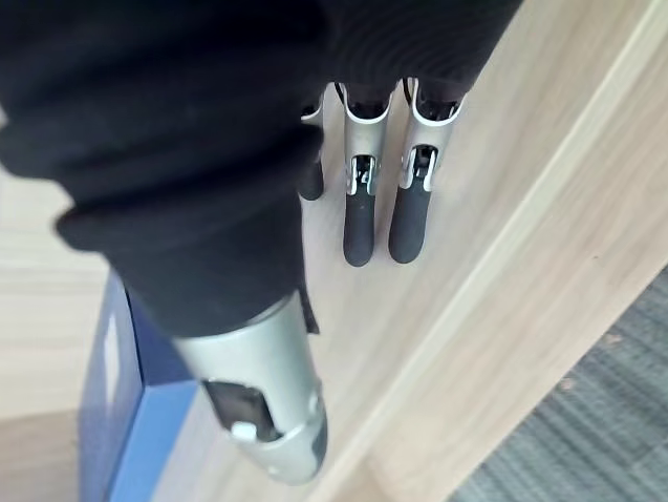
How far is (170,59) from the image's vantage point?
34mm

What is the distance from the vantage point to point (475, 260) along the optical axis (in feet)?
0.34

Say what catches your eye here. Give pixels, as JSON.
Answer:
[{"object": "folder", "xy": [109, 419]}]

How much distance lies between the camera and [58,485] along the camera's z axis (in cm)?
36.5

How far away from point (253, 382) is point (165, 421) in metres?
0.22

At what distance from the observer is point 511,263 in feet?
0.37

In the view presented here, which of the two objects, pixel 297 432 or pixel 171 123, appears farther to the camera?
pixel 297 432

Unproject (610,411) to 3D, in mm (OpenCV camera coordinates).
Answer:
(366, 212, 414)

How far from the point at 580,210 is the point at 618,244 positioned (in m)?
0.05

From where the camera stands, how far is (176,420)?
229 millimetres

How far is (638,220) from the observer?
0.14 m

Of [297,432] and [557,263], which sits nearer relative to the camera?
[297,432]

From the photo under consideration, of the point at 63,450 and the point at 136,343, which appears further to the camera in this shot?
the point at 63,450

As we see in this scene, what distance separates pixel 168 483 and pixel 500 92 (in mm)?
326

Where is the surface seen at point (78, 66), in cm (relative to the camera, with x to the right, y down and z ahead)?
(-2.7, -1.9, 3.3)

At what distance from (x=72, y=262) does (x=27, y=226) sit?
2.10 inches

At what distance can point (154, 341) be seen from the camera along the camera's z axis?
25.0 centimetres

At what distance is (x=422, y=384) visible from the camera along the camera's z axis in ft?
0.44
